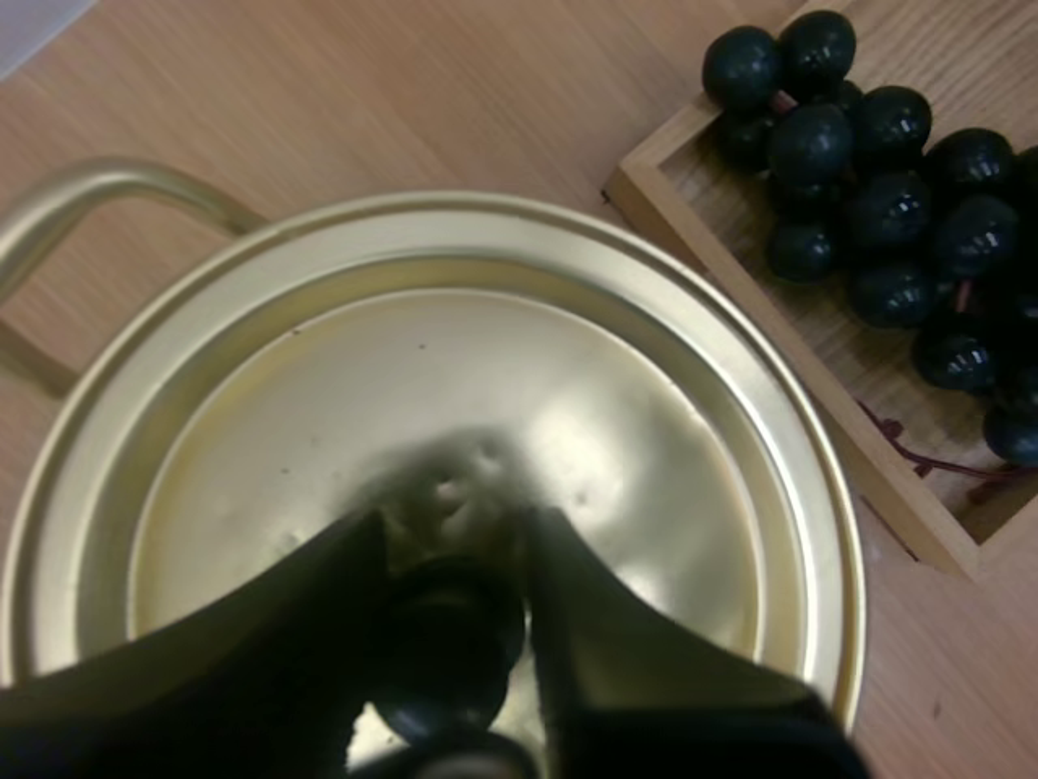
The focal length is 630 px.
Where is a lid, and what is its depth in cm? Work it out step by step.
Position in the image: (456, 361)
Opposite edges: (54, 429), (838, 468)
Apparent span = √((838 - 54)² + (468 - 429)²) = 785 px
Actual span ≈ 15.5 cm
Distance = focal length × actual span / apparent span = 630 × 15.5 / 785 = 12.4 cm
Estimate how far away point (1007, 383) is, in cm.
16.8
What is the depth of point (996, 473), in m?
0.20
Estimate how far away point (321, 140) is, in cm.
19.8
